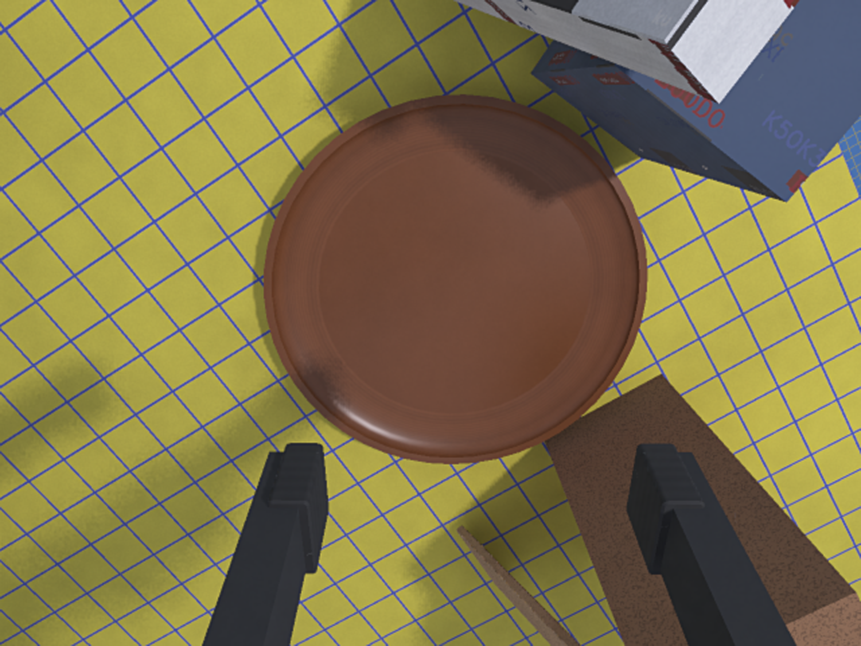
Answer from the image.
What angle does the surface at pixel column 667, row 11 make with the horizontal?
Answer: Approx. 65 degrees.
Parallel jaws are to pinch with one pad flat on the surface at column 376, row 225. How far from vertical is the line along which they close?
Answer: Approx. 0 degrees.
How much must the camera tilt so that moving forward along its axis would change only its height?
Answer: Approx. 20 degrees.
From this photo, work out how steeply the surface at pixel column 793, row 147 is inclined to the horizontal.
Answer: Approx. 0 degrees.
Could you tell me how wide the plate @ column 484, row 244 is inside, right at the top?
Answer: Approx. 170 millimetres.
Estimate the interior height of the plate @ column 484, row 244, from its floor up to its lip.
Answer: Approx. 9 millimetres.
